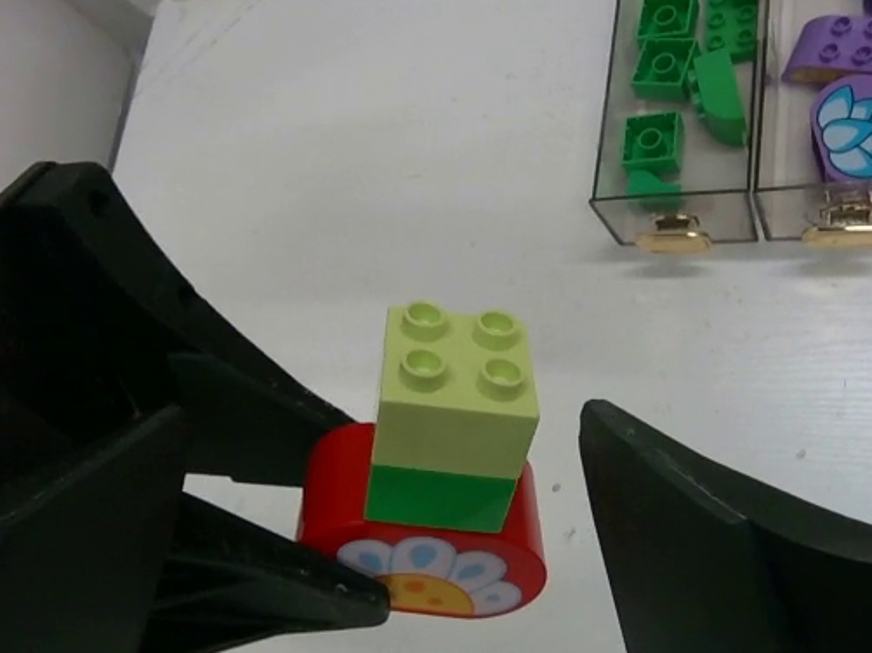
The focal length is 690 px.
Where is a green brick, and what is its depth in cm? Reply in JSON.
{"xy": [459, 402], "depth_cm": 13.4}
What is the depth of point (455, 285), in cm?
47.6
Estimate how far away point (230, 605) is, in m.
0.17
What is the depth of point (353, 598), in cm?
16.3
